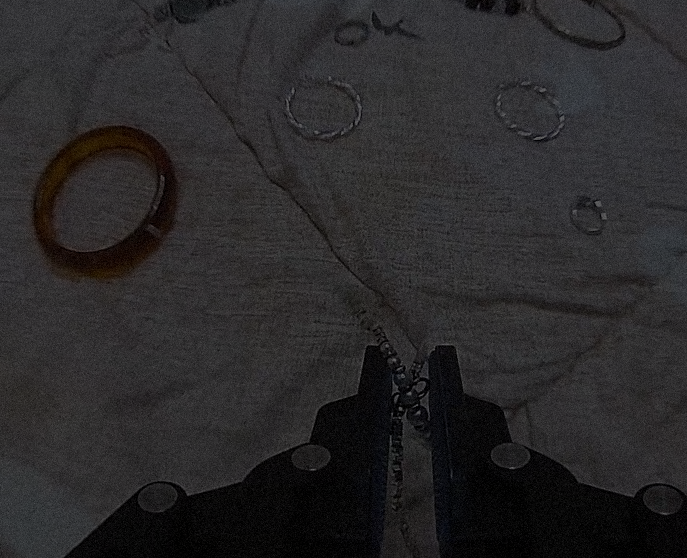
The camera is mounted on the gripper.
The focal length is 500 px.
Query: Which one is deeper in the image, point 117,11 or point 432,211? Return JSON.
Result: {"estimate": "point 117,11"}
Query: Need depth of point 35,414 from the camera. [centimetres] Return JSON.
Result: {"estimate_cm": 17.6}
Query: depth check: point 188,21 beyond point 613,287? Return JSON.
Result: {"estimate": true}
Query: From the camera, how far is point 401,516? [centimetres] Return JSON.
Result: {"estimate_cm": 16.4}
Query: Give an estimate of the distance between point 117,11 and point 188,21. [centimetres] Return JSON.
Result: {"estimate_cm": 5.9}
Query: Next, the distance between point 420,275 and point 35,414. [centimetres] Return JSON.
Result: {"estimate_cm": 17.6}
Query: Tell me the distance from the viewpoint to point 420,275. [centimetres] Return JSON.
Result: {"estimate_cm": 20.0}
